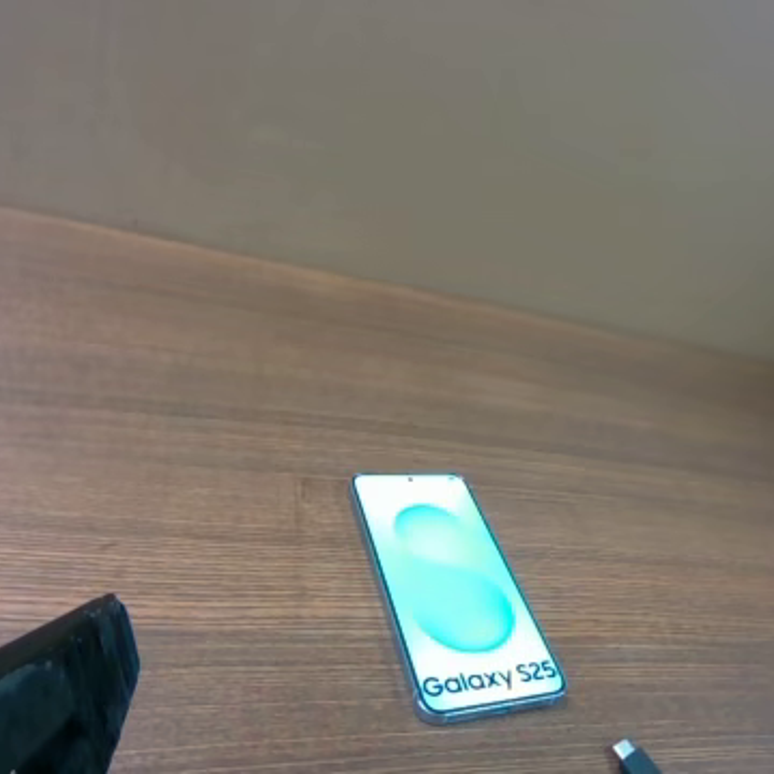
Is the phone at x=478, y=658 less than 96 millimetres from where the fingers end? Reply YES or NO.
NO
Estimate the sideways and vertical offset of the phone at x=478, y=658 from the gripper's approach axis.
1 millimetre left, then 169 millimetres down
